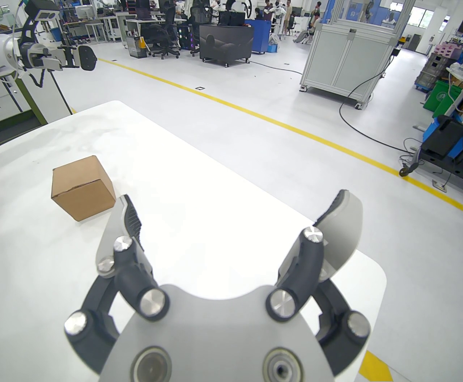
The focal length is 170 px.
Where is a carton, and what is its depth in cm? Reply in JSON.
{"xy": [81, 188], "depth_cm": 29.7}
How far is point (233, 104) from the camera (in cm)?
213.2
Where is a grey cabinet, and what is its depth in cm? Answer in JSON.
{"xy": [347, 54], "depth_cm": 209.5}
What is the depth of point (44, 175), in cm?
40.8
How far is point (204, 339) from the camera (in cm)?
5.1
